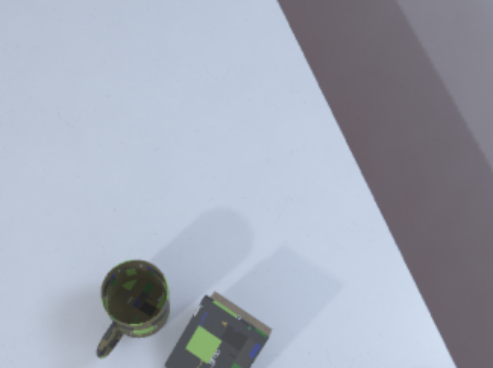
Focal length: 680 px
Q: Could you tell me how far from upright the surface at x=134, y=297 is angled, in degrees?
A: 90
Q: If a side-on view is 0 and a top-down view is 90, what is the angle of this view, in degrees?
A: 65
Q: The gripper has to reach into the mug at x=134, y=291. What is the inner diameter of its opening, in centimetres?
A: 7.4
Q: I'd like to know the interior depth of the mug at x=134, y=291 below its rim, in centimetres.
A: 7.1
